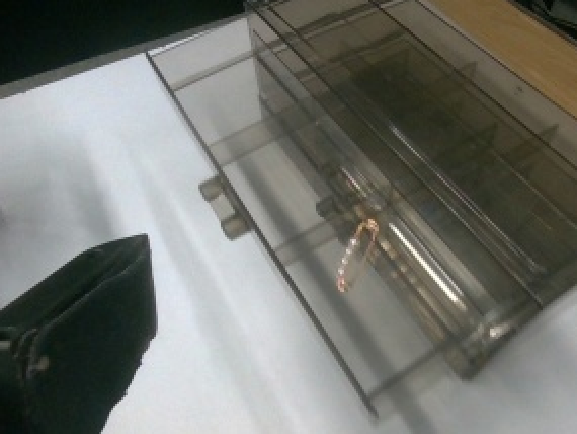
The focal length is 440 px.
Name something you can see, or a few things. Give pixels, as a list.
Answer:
- thin copper-coloured safety pin (355, 254)

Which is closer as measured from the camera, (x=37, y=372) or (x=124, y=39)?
(x=37, y=372)

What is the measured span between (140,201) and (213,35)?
12.6 cm

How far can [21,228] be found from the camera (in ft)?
1.036

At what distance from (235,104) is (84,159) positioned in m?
0.124

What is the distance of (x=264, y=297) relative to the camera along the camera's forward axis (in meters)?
0.271

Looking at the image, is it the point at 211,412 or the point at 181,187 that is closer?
the point at 211,412

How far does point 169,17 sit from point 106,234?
1.273 meters

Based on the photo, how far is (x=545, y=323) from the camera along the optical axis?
0.244 metres

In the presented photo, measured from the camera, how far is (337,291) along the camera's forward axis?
0.269 metres

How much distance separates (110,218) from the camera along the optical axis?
0.314 meters

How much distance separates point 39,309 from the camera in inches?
2.49

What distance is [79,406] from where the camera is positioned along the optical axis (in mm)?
66

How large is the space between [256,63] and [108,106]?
5.83 inches

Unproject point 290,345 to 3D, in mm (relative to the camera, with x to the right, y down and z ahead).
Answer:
(2, 74, 253)

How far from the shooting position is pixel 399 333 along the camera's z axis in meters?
0.250

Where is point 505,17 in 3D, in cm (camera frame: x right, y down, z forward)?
(21.6, -19.8, 42.3)

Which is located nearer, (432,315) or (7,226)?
(432,315)
